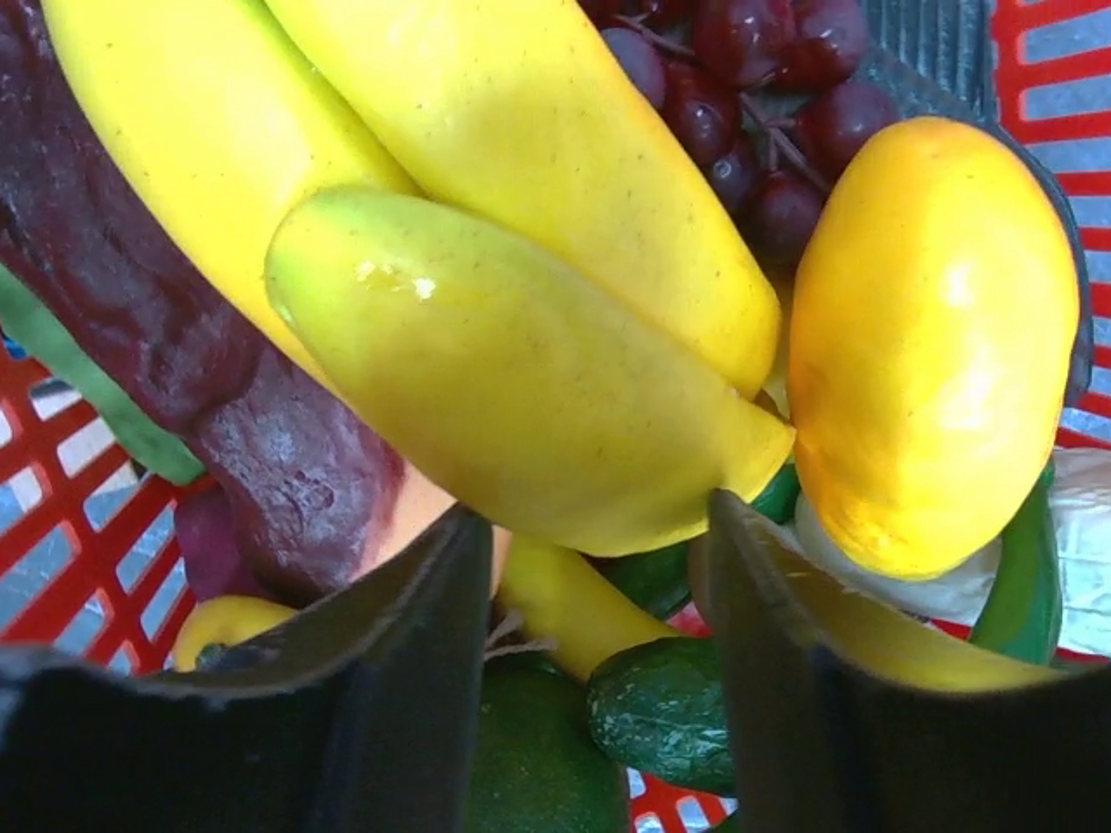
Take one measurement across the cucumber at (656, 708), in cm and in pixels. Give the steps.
Real size ~ 3.4 cm
Edges: (647, 644), (666, 780)
Size in pixels = sqrt((666 - 647)**2 + (780 - 644)**2) = 137 px
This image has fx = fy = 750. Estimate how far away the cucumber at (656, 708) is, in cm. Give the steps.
Distance from the camera = focal length * real size / size in pixels = 750 * 3.4 / 137 = 18.6 cm
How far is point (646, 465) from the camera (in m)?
0.13
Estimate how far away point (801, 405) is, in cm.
15.0
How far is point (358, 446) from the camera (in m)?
0.15
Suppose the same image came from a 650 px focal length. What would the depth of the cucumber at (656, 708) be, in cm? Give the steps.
Distance from the camera = focal length * real size / size in pixels = 650 * 3.4 / 137 = 16.1 cm
